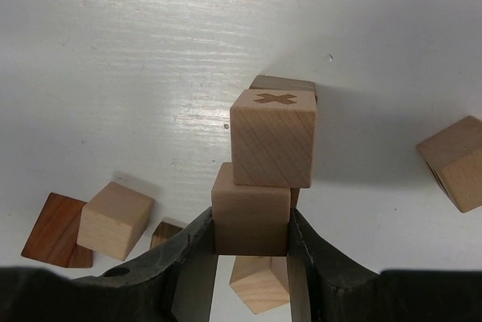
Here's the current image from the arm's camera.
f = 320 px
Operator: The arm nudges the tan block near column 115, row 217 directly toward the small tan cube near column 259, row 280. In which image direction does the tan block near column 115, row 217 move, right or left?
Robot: right
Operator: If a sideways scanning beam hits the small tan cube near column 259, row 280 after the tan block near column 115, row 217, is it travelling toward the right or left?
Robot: right
